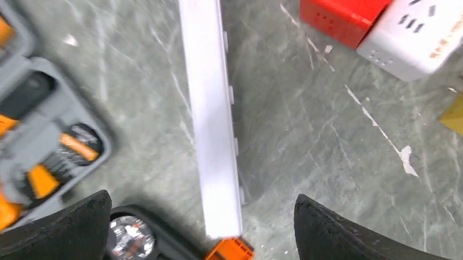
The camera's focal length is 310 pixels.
Looking through the back of a transparency of this image, is the long white power strip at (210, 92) on the left or right of the red cube at (342, 11)?
1: right
2: left
=> 1
After turning this image a quarter turn clockwise, is the red cube at (342, 11) below or above the long white power strip?
1: above
2: below
=> 2
